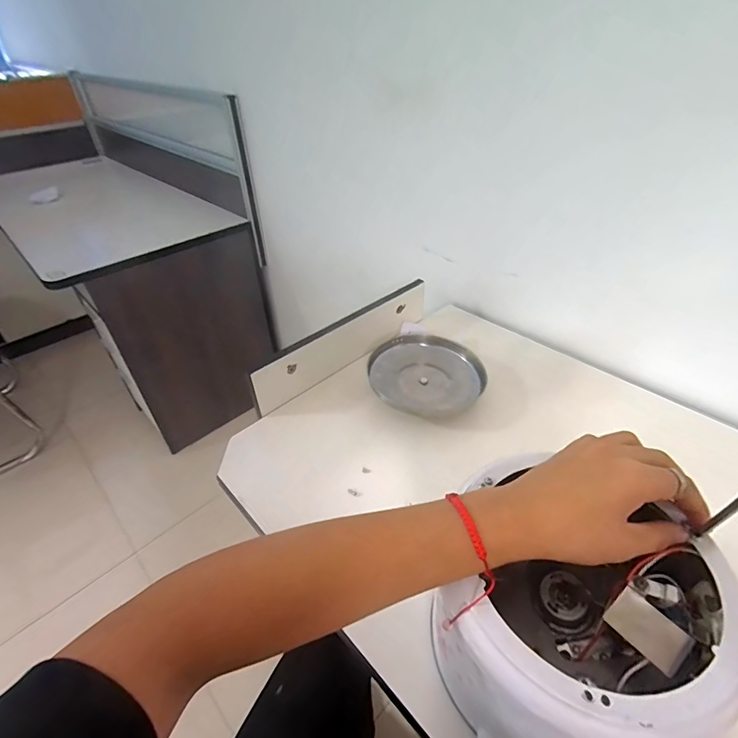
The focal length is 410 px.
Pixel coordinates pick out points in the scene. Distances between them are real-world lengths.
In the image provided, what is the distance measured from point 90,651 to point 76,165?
208.9 cm

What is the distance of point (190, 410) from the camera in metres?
1.658

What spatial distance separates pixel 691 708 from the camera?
0.764 feet

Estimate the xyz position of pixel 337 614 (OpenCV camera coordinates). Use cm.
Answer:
(-2.1, 16.2, 26.7)

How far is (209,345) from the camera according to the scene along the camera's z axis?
1.534m

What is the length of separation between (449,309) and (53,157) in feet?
8.126

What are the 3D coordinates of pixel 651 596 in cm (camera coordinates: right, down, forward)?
(21.3, 17.1, 31.0)

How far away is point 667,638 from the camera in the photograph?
0.286 metres

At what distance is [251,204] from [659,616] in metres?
1.334

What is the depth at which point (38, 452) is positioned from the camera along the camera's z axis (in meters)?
1.436

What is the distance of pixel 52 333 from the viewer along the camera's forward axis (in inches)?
78.42

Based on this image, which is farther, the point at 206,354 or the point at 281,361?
the point at 206,354

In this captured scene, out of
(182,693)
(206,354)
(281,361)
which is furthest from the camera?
(206,354)

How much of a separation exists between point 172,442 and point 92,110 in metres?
1.629

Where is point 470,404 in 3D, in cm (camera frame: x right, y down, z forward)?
(15.7, 5.5, 63.0)

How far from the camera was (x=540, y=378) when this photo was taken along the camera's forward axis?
2.363 ft

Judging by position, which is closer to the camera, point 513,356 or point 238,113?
point 513,356

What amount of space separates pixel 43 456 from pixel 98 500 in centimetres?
28.3

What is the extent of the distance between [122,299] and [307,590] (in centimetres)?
122.3

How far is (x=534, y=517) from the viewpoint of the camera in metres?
0.273

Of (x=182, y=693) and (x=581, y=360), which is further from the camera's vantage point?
(x=581, y=360)

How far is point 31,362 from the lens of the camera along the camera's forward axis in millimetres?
1946

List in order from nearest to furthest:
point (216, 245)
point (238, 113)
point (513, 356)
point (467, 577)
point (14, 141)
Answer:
1. point (467, 577)
2. point (513, 356)
3. point (238, 113)
4. point (216, 245)
5. point (14, 141)
